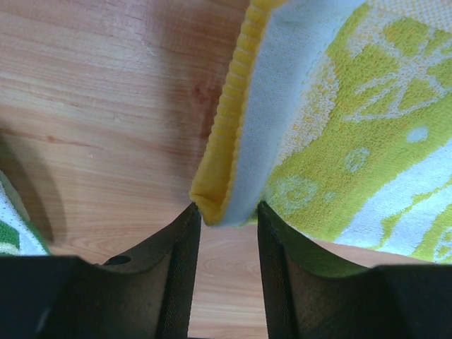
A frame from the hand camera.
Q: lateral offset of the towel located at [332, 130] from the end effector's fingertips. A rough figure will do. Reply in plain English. The off-center distance of the towel located at [332, 130] from the gripper centerline is 4 cm right.
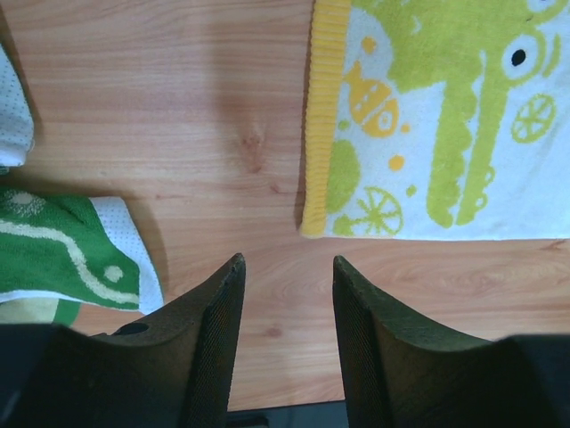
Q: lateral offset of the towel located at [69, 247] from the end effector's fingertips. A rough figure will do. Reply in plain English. The off-center distance of the towel located at [69, 247] from the gripper centerline is 14 cm left.
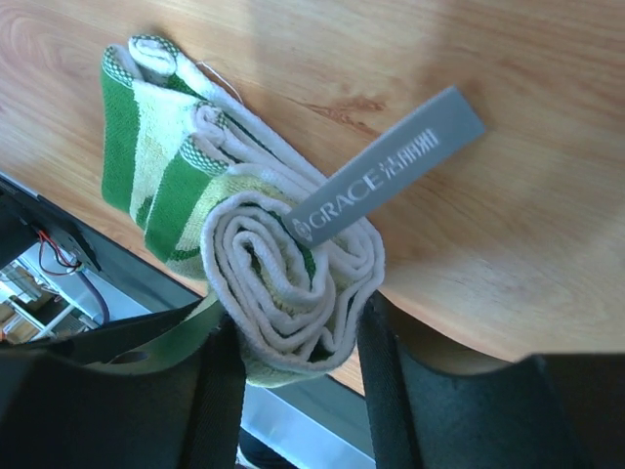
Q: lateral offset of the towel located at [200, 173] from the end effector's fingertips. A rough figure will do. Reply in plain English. The off-center distance of the towel located at [200, 173] from the gripper centerline is 3 cm left.
